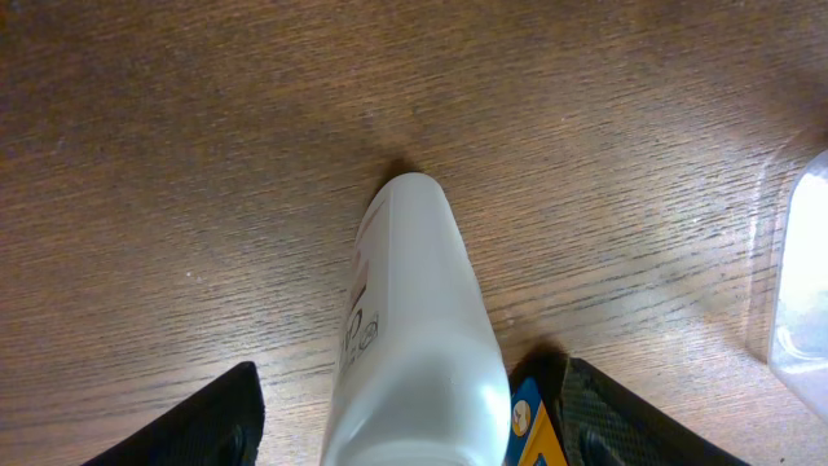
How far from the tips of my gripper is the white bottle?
32 mm
